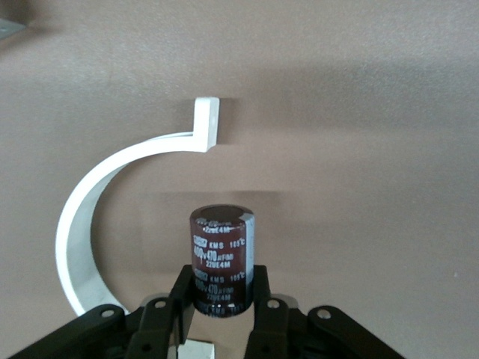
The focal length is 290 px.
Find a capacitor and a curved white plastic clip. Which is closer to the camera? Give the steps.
Capacitor: pixel (221, 227), depth: about 12.1 cm
Curved white plastic clip: pixel (87, 292), depth: about 18.2 cm
Depths: 12.1 < 18.2
Closer: capacitor
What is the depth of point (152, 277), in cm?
19.5
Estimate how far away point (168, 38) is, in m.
0.146
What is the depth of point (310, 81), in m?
0.150
